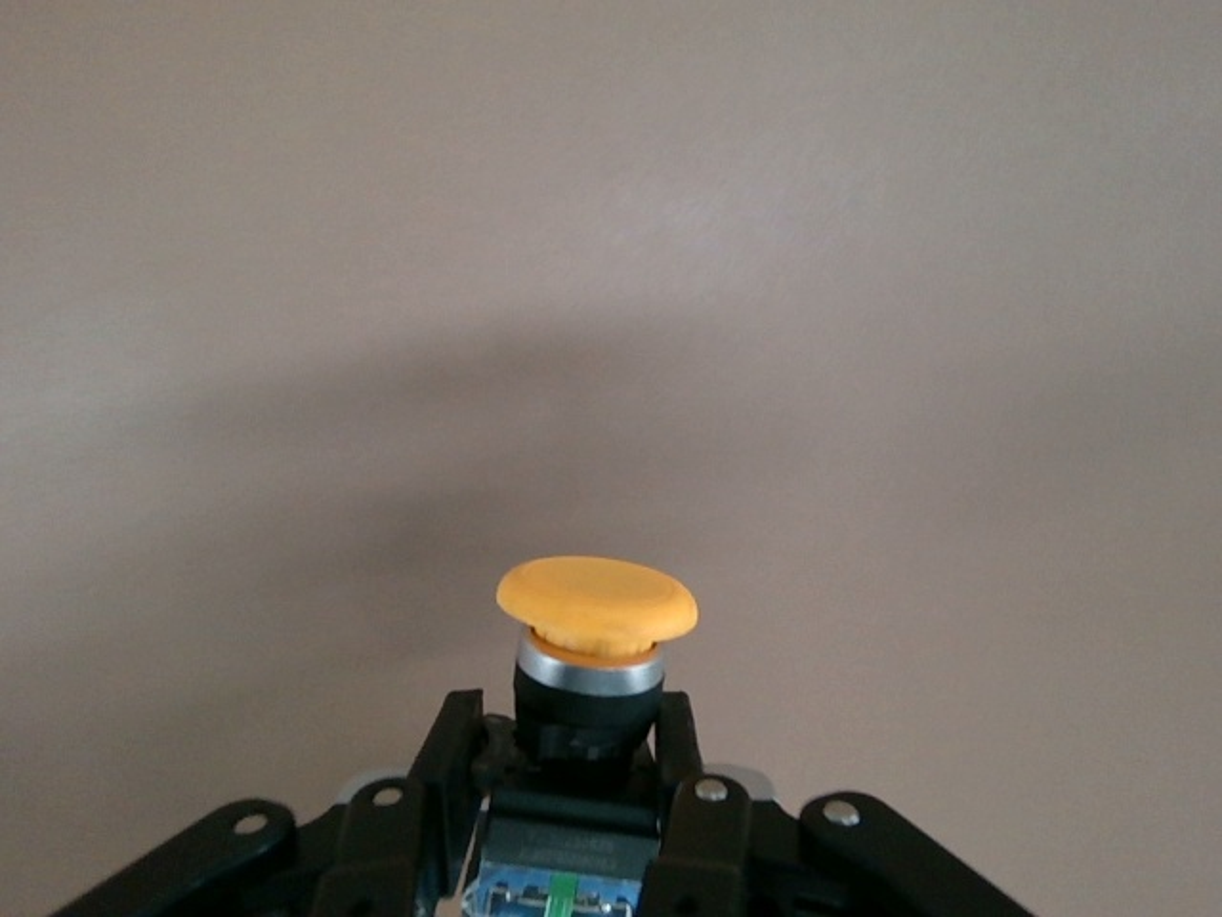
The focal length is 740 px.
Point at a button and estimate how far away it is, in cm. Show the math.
Position in the image: (596, 606)
Endpoints: (496, 598), (696, 617)
Apparent size = √((696 - 496)² + (617 - 598)²) = 201 px
Real size ≈ 3.9 cm
Depth = focal length × real size / apparent size = 740 × 3.9 / 201 = 14.4 cm
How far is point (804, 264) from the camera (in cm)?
34.2
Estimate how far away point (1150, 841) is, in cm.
41.2
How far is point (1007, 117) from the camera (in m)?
0.330
